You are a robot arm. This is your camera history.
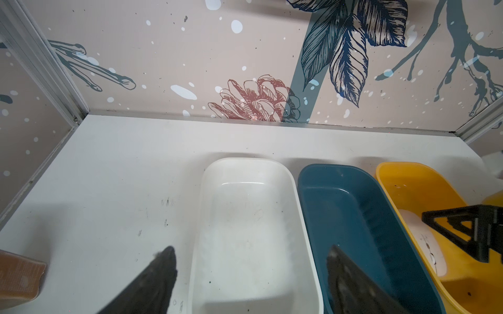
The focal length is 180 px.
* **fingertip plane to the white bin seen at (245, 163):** 9.2 inches
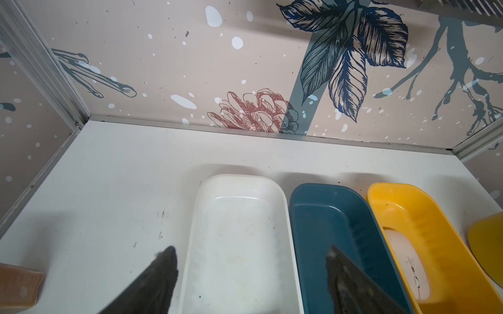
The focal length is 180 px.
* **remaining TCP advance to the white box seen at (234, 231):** 7.0 inches
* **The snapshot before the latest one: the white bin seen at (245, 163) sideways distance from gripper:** 0.4 inches left
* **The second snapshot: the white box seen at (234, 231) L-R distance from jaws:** 1.2 inches left
